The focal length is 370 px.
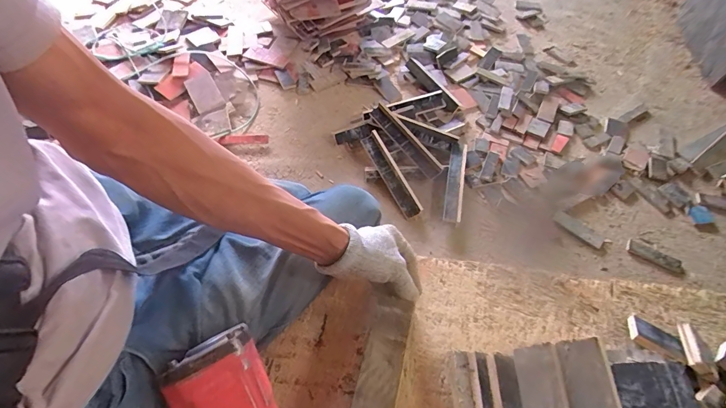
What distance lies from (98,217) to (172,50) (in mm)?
1934

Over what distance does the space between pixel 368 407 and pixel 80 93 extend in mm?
399

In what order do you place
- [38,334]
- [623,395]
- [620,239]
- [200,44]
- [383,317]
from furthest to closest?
[200,44] → [620,239] → [383,317] → [623,395] → [38,334]

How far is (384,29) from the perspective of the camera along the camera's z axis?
2116mm

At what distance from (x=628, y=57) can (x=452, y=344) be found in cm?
214.5

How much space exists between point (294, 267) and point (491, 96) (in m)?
1.585

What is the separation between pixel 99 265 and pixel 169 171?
0.103 m

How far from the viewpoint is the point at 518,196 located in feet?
4.794

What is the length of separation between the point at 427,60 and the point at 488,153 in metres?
0.671

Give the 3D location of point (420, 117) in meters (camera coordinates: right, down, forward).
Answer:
(0.271, -0.404, 1.720)

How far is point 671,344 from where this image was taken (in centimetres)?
48.2

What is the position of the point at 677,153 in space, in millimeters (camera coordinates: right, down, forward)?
(1305, -208, 1507)

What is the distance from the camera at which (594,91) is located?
174.1cm

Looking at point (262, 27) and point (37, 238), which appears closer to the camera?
point (37, 238)

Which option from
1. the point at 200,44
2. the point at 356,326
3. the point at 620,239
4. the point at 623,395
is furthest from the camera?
the point at 200,44

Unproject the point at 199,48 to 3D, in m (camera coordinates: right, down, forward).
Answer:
(-0.859, -0.815, 1.938)

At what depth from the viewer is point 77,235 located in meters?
0.352

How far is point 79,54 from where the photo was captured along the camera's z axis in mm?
272

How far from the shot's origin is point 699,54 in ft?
6.226

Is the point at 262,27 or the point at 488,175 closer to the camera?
the point at 488,175

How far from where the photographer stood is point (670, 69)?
1.817 meters

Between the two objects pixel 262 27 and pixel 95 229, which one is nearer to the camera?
pixel 95 229

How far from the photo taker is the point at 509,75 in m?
1.853
